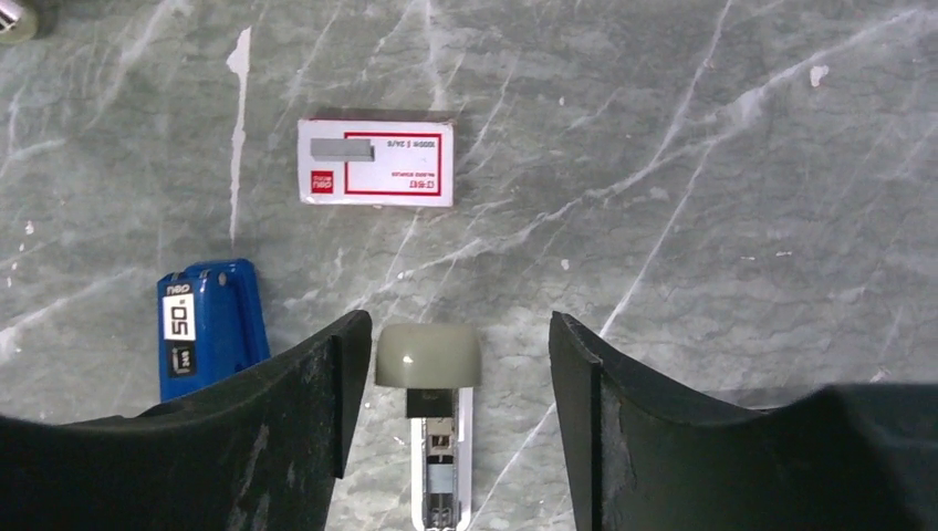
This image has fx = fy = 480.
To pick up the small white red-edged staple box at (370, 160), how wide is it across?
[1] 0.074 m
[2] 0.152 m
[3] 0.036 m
3
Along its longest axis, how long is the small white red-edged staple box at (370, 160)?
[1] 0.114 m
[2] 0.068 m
2
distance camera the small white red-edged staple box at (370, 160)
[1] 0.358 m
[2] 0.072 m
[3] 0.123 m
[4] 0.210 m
4
